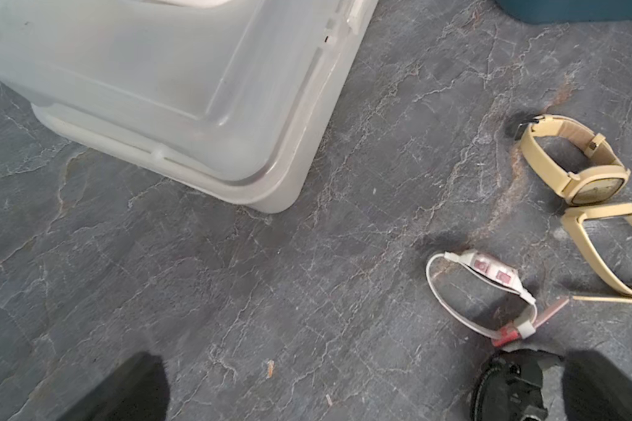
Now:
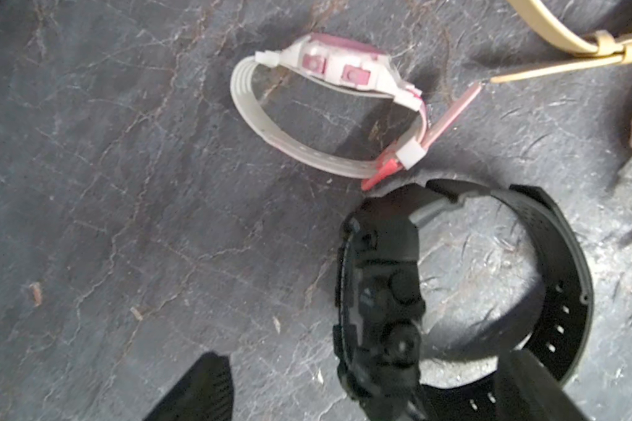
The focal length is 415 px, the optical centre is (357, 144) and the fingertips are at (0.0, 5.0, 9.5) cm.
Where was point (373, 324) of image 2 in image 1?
[519, 415]
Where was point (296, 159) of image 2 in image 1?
[454, 318]
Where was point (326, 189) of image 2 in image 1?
[464, 343]
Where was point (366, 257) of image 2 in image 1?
[512, 378]
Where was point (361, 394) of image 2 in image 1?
out of view
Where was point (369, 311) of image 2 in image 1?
[517, 406]
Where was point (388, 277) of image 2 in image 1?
[527, 390]
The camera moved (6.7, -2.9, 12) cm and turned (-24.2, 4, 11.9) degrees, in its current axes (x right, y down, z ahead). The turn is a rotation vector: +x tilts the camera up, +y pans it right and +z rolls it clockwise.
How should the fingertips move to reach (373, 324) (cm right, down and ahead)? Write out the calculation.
Same point in image 1: (519, 415)
Lens distortion: small, but non-square pixels can throw off triangulation
Depth by eye ≈ 10.3 cm
Right of the camera ≈ 0.4 cm
Down from the camera ≈ 4.2 cm
From the fingertips = (right, down, depth) − fingertips = (0.4, 4.2, 10.3) − (0.0, 5.0, 9.5) = (0.4, -0.8, 0.8) cm
Between the fingers? maybe
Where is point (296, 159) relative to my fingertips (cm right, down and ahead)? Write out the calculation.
Same point in image 1: (454, 318)
Lens distortion: small
With the camera's turn undone = (454, 318) rotated by (24.2, -4, -11.9) degrees = (432, 115)
Disparity in x = 432 − 296 = 136 px
Pixels from centre = 432 − 357 = 75 px
Depth = (focal length × move right − pixels from centre × move ahead) ÷ disparity = (415 × 6.7 − 75 × 12) ÷ 136 = (2780.5 − 900) ÷ 136 = 1880.5 ÷ 136 = 13.8 cm
Right of the camera = (x − centre x) × depth ÷ focal length = (296 − 357) × 13.8 ÷ 415 = -2.0 cm
Down from the camera = (y − centre y) × depth ÷ focal length = (159 − 144) × 13.8 ÷ 415 = 0.5 cm
From the fingertips = (right, down, depth) − fingertips = (-2.0, 0.5, 13.8) − (0.0, 5.0, 9.5) = (-2.0, -4.5, 4.3) cm
Between the fingers? no
